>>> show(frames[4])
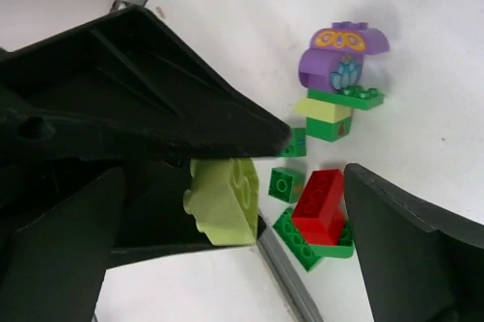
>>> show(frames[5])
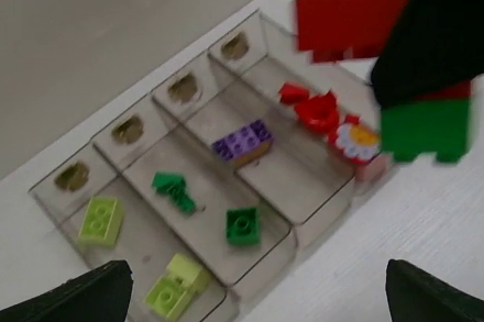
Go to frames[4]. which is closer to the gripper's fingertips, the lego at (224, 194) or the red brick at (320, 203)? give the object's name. lego
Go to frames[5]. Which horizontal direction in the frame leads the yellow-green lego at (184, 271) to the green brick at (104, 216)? left
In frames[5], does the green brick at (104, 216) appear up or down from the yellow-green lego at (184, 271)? up
